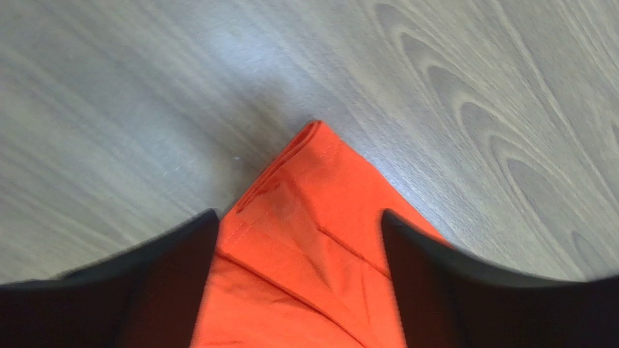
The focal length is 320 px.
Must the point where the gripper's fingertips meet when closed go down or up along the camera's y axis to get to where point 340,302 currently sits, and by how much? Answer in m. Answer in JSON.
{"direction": "down", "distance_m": 0.072}

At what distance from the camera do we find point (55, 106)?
17.3 cm

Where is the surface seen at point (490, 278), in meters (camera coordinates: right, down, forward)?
(0.039, 0.022, 0.068)

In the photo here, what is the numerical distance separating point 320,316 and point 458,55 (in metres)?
0.203

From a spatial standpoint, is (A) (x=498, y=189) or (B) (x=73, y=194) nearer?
(B) (x=73, y=194)

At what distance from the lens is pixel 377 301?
237mm

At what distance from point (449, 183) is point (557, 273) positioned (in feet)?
0.459

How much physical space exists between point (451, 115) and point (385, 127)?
4.8 centimetres

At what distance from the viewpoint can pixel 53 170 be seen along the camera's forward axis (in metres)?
0.181

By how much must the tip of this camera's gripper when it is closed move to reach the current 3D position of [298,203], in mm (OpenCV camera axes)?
(-3, -2, 59)

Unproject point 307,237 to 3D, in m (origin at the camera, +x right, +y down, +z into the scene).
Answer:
(-0.002, 0.040, 0.214)

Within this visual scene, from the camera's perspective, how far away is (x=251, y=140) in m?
0.195

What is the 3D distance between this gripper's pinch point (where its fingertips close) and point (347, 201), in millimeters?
72

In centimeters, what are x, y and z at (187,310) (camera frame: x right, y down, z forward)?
(-4.3, 4.6, 10.8)

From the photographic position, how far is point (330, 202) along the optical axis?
21.1cm

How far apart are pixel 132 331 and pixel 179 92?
141mm

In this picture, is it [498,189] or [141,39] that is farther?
[498,189]

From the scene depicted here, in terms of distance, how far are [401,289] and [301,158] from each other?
10.9 cm

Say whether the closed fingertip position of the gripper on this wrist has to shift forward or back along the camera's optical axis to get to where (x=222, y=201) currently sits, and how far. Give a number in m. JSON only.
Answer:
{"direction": "forward", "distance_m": 0.053}

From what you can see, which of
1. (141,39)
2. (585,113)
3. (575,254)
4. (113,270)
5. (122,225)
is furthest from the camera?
(575,254)

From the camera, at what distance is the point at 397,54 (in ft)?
0.646

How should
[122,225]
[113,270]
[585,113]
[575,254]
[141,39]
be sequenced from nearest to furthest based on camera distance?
1. [113,270]
2. [141,39]
3. [122,225]
4. [585,113]
5. [575,254]

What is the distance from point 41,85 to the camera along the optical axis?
16.9 centimetres

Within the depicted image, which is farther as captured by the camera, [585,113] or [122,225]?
[585,113]

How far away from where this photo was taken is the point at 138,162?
187 millimetres

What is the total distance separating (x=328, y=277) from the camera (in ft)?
0.729

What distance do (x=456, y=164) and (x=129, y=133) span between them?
21.4 cm
